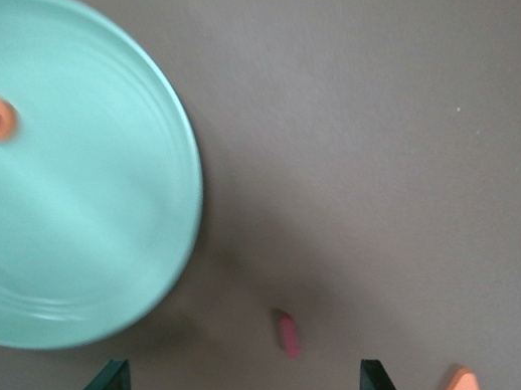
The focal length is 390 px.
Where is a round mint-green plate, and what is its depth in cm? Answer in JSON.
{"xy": [97, 247], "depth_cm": 23.9}
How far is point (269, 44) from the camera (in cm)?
22.5
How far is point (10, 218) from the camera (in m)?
0.23
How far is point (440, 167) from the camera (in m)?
0.24
